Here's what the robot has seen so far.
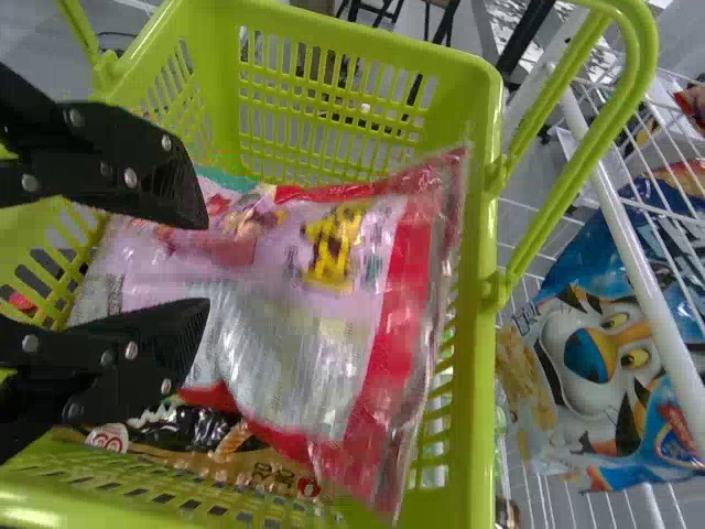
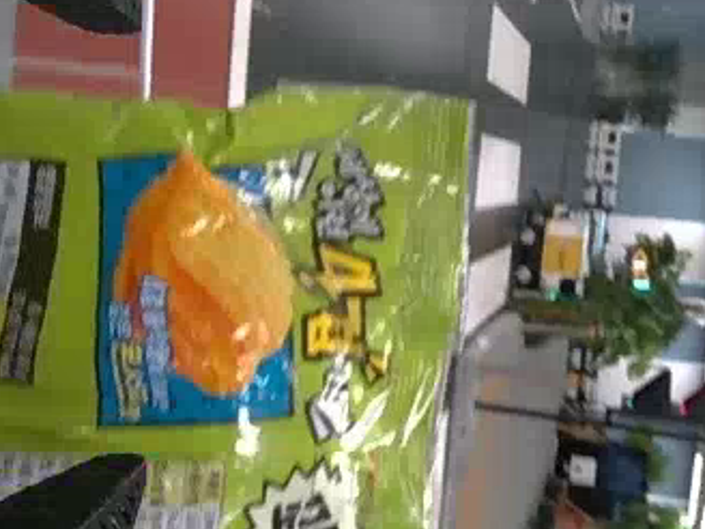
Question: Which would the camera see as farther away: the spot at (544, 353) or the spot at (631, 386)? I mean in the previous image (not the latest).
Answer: spot at (544, 353)

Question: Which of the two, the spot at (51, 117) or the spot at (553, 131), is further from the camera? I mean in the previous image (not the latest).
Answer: spot at (553, 131)

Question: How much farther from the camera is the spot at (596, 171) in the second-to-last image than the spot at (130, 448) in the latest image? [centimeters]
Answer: 6.7

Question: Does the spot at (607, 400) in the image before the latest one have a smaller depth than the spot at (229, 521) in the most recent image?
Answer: no

